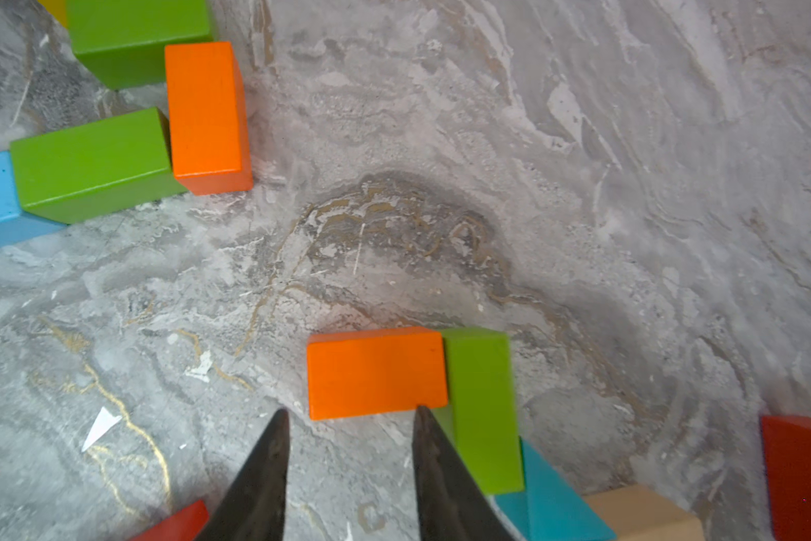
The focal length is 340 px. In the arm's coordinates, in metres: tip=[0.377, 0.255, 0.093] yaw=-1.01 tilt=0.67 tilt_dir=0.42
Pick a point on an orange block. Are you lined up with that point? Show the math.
Orange block: pixel (373, 372)
Where the gripper would land, going straight down: (343, 387)
Offset right in the image: about 0.013 m
Offset up in the image: about 0.005 m
Image right, in the arm's axes = (cos(yaw), sin(yaw)) = (cos(-1.01), sin(-1.01)) = (0.532, -0.847)
Image up, in the arm's axes = (-sin(yaw), cos(yaw)) = (0.847, 0.532)
Move = offset right * image right + offset up * image up = 0.013 * (0.532, -0.847) + 0.005 * (0.847, 0.532) = (0.011, -0.008) m
New position = tip + move = (0.377, 0.255) + (0.011, -0.008) = (0.388, 0.247) m
Distance to move = sqrt(0.011^2 + (-0.008)^2) = 0.014 m
Lined up (within 0.02 m)? 0.014 < 0.02, so yes
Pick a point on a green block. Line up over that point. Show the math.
Green block: pixel (89, 170)
Where the gripper would land, going straight down: (343, 387)
Offset right in the image: about -0.110 m
Offset up in the image: about 0.082 m
Image right, in the arm's axes = (cos(yaw), sin(yaw)) = (cos(-1.01), sin(-1.01)) = (0.532, -0.847)
Image up, in the arm's axes = (-sin(yaw), cos(yaw)) = (0.847, 0.532)
Move = offset right * image right + offset up * image up = -0.110 * (0.532, -0.847) + 0.082 * (0.847, 0.532) = (0.011, 0.137) m
New position = tip + move = (0.377, 0.255) + (0.011, 0.137) = (0.388, 0.392) m
Distance to move = sqrt(0.011^2 + 0.137^2) = 0.137 m
Lined up to begin with (within 0.02 m)? 0.137 >= 0.02, so no
